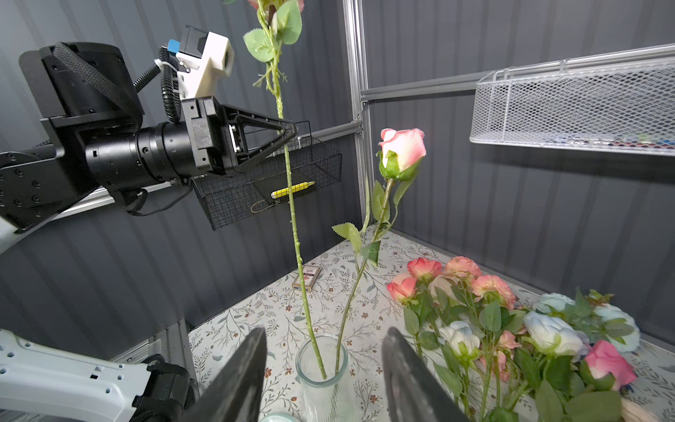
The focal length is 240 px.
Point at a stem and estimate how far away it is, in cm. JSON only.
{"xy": [390, 182], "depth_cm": 28.1}
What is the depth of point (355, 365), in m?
0.486
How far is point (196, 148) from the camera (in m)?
0.219
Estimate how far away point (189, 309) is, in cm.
68.3
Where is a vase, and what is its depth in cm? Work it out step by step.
Position in the image: (329, 403)
Edges: (300, 383), (349, 376)
Size in the image = √((349 - 300)² + (383 - 376)²) = 49 px
Actual size ≈ 6.3 cm
Distance = focal length × actual size / size in the image = 240 × 6.3 / 49 = 30.9 cm
